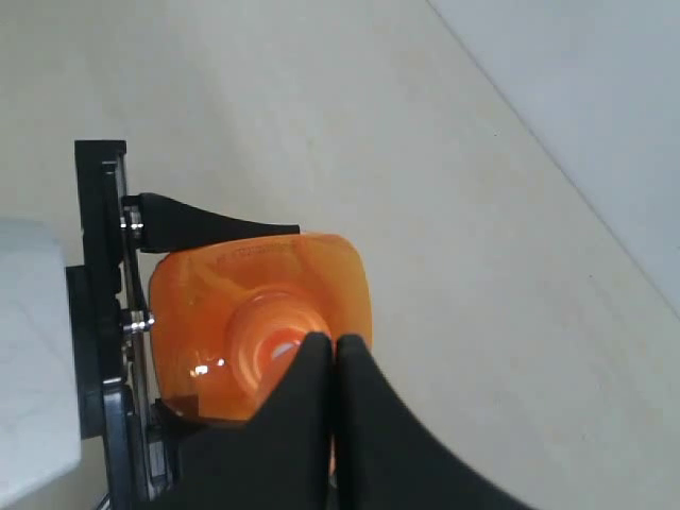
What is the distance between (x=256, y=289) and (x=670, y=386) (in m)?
0.376

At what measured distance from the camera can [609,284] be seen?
445mm

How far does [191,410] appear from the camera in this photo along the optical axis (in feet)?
0.691

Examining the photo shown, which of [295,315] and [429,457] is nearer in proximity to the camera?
[429,457]

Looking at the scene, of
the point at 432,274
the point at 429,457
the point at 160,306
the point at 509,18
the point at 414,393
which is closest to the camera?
the point at 429,457

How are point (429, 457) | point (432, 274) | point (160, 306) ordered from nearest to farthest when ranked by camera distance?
point (429, 457), point (160, 306), point (432, 274)

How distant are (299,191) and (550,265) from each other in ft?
0.723

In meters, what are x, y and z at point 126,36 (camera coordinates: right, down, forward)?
(-0.184, -0.172, 0.460)

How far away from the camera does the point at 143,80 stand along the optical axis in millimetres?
442

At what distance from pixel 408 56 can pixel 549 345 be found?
30.0 centimetres

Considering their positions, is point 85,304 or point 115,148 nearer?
point 85,304

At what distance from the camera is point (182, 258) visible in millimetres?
208

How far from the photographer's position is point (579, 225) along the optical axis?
18.33 inches

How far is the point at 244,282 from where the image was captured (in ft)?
0.653

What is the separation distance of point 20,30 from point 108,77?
8.6 centimetres

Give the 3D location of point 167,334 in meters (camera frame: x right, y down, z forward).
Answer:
(-0.066, 0.038, 0.202)

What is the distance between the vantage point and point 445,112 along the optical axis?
1.634ft

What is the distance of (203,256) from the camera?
205 millimetres

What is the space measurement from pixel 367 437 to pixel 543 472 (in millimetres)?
351

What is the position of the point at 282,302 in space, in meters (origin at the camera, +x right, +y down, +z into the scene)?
(-0.020, 0.024, 0.183)

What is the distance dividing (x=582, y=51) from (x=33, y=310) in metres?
0.438

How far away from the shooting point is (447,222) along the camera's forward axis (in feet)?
1.463

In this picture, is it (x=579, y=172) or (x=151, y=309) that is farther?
(x=579, y=172)
